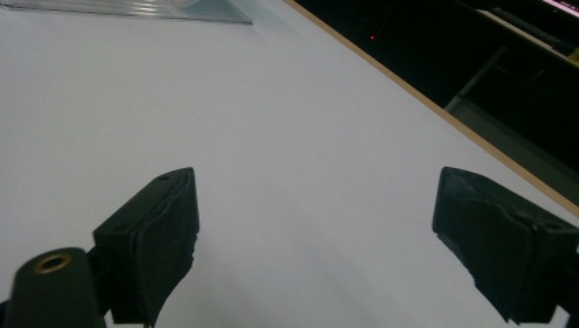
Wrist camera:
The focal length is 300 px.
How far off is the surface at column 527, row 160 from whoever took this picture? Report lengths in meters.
1.382 m
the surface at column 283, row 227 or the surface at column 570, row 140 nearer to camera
the surface at column 283, row 227
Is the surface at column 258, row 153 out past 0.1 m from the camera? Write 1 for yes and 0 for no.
1
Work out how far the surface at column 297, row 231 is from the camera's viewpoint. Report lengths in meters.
0.181 m
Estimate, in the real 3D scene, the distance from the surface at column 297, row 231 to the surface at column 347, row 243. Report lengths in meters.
0.035 m
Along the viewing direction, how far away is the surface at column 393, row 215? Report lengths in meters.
0.225 m
